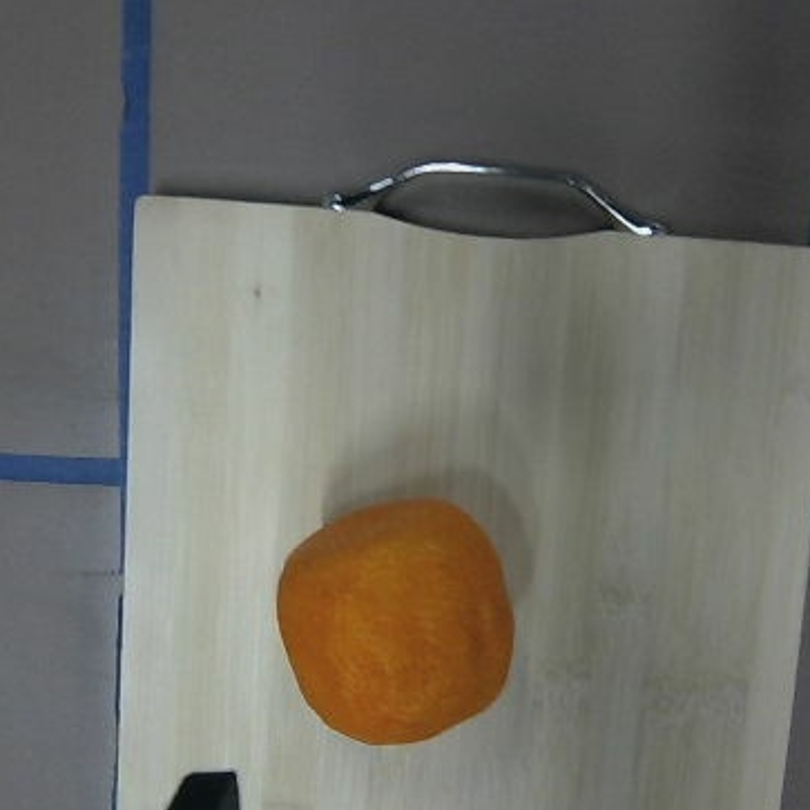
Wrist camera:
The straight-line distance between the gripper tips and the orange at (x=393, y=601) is 12.0 cm.
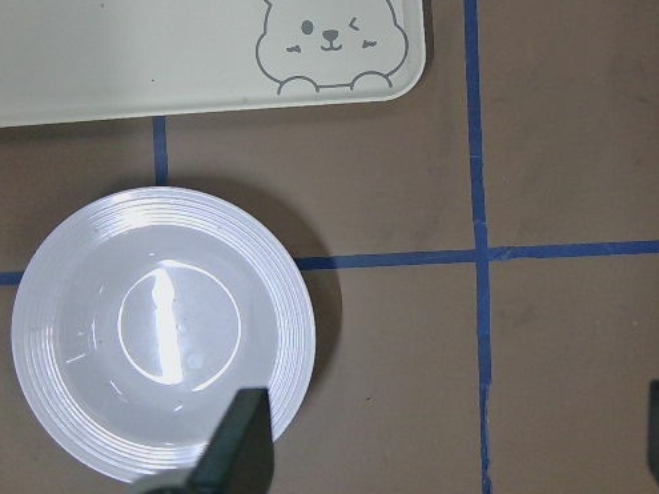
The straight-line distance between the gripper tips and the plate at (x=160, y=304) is 38.0 cm.
